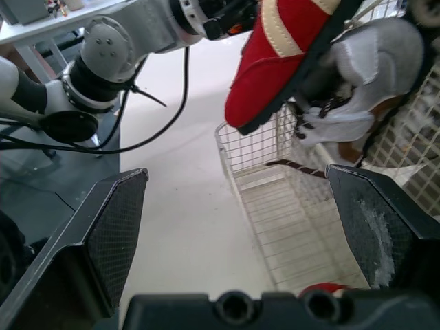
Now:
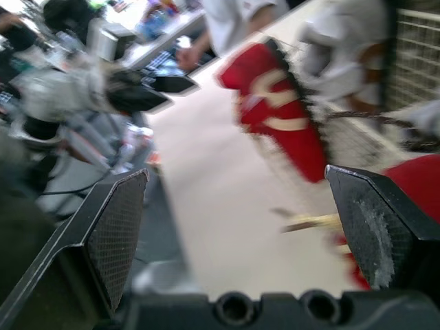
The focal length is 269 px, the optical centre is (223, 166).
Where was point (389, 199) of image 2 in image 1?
on the gripper
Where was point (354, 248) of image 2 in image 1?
on the gripper
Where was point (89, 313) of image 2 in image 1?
on the gripper
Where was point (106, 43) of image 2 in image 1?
out of view
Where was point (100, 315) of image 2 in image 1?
on the gripper
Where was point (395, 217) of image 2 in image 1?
on the gripper
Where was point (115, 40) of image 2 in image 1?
out of view
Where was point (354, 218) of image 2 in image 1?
on the gripper
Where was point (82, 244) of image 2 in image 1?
on the gripper
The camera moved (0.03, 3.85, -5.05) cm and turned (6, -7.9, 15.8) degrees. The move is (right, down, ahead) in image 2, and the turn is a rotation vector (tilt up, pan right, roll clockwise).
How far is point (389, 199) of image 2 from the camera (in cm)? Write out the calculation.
Match in image 1: it moves with the camera, so can't triangulate
Estimated depth ≈ 6.8 cm
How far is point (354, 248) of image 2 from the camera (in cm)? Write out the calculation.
Match in image 1: it moves with the camera, so can't triangulate
Estimated depth ≈ 8.5 cm
